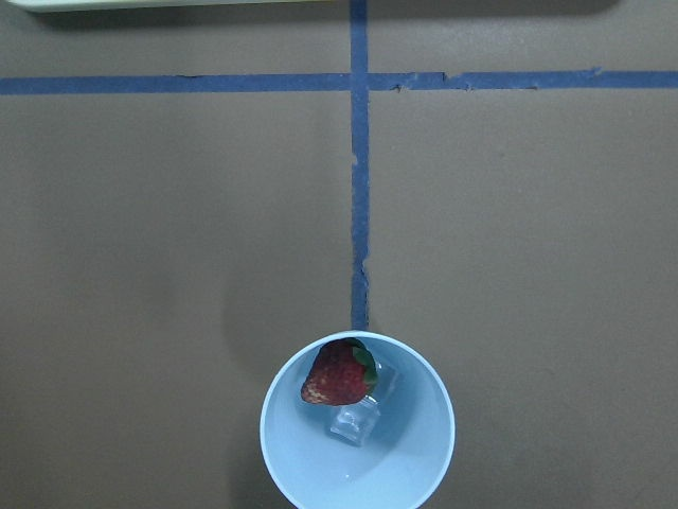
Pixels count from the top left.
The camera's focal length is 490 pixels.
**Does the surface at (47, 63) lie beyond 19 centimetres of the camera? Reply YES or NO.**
YES

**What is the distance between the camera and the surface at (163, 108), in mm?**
282 millimetres

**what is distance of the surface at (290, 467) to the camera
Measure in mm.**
211 millimetres

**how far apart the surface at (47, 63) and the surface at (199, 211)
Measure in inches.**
4.9 inches

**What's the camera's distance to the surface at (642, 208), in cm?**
27.6 centimetres

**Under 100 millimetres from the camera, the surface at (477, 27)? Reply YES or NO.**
NO

